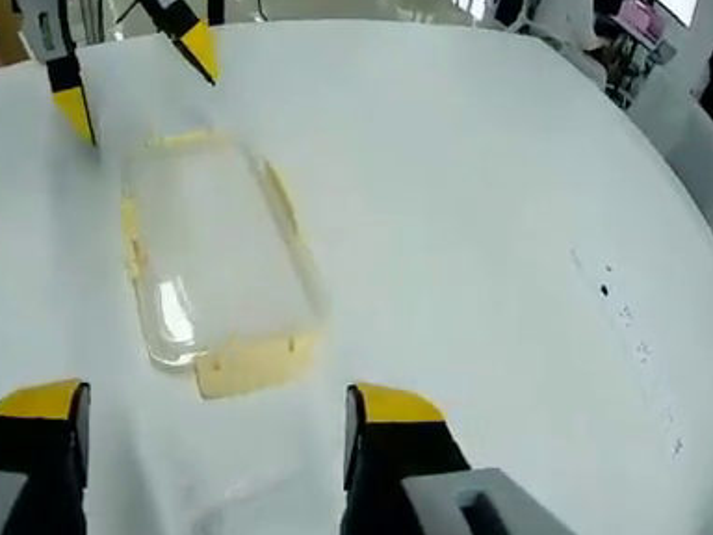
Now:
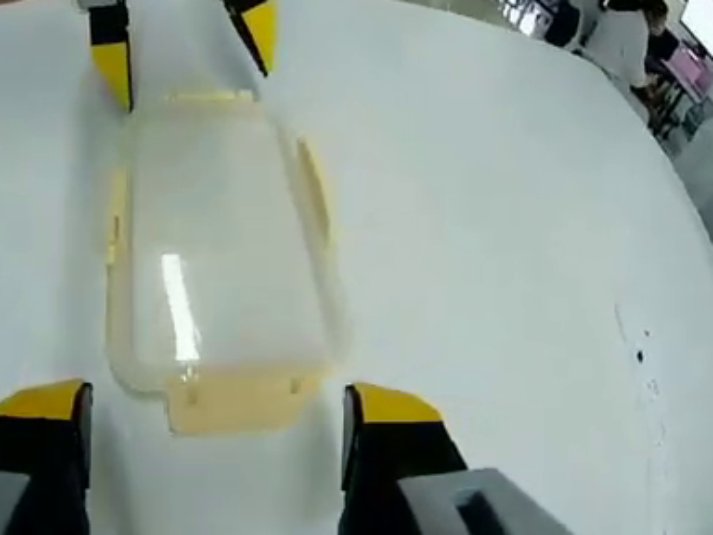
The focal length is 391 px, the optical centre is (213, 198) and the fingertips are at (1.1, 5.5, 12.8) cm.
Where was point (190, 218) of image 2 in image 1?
[186, 234]
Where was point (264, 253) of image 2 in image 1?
[249, 252]
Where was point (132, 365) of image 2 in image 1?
[162, 348]
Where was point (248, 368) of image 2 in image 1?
[254, 337]
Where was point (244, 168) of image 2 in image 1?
[223, 190]
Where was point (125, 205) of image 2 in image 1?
[140, 230]
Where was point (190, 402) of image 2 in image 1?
[215, 368]
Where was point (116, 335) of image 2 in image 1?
[145, 328]
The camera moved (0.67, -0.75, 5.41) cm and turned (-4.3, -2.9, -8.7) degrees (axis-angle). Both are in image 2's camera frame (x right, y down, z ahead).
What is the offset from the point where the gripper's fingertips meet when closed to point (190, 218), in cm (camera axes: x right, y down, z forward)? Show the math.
Match in image 1: (186, 234)
Lens distortion: small
With the camera's turn undone = (186, 234) rotated by (4.3, 2.9, 8.7) degrees = (203, 202)
Shift in y = 202 − 218 = -16 px
Pixels from centre = 202 − 198 = 4 px
Depth = (focal length × move down − pixels from centre × move ahead) / shift = (391 × (-0.75) − 4 × 5.41) / (-16) = (-293.25 − 21.64) / (-16) = -314.89 / (-16) = 19.7 cm
Right of the camera = (x − centre x) × depth / focal length = (190 − 213) × 19.7 / 391 = -1.2 cm
Down from the camera = (y − centre y) × depth / focal length = (218 − 198) × 19.7 / 391 = 1.0 cm
From the fingertips = (right, down, depth) − fingertips = (-1.2, 1.0, 19.7) − (1.1, 5.5, 12.8) = (-2.3, -4.5, 6.9) cm
Between the fingers? no
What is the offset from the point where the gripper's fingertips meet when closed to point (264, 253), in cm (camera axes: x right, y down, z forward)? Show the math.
Match in image 1: (249, 252)
Lens distortion: small
With the camera's turn undone = (249, 252) rotated by (4.3, 2.9, 8.7) degrees = (262, 229)
Shift in y = 229 − 253 = -24 px
Pixels from centre = 229 − 198 = 31 px
Depth = (focal length × move down − pixels from centre × move ahead) / shift = (391 × (-0.75) − 31 × 5.41) / (-24) = (-293.25 − 167.71) / (-24) = -460.96 / (-24) = 19.2 cm
Right of the camera = (x − centre x) × depth / focal length = (264 − 213) × 19.2 / 391 = 2.5 cm
Down from the camera = (y − centre y) × depth / focal length = (253 − 198) × 19.2 / 391 = 2.7 cm
From the fingertips = (right, down, depth) − fingertips = (2.5, 2.7, 19.2) − (1.1, 5.5, 12.8) = (1.4, -2.8, 6.4) cm
Between the fingers? no
